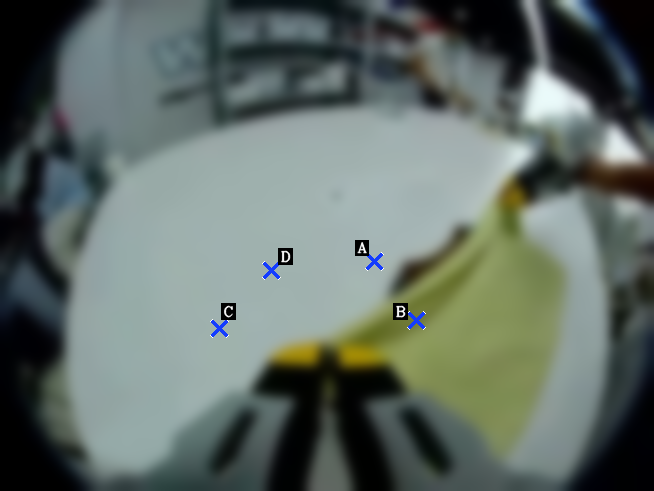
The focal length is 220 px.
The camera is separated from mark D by 20.8 centimeters.
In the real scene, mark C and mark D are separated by 7.7 centimeters, point to point.
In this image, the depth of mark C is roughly 16.0 centimeters.
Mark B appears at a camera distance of 16.0 centimeters.
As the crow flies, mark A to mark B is 8.0 centimeters.
